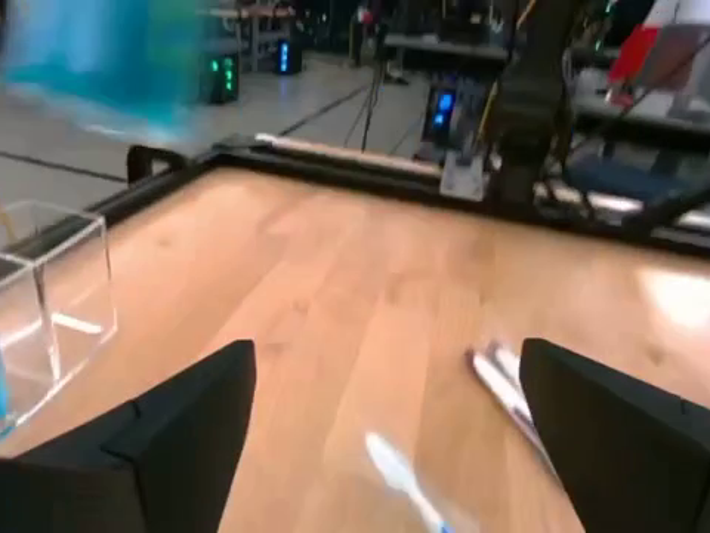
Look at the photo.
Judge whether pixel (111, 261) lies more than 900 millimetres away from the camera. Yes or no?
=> No.
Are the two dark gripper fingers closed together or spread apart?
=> They are spread apart, with the tabletop visible between them.
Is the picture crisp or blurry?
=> blurry
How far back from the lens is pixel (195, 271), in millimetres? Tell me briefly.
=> It's about 382 millimetres away.
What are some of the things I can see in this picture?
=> wooden tabletop, clear box, slender white items, black gripper fingers, computers
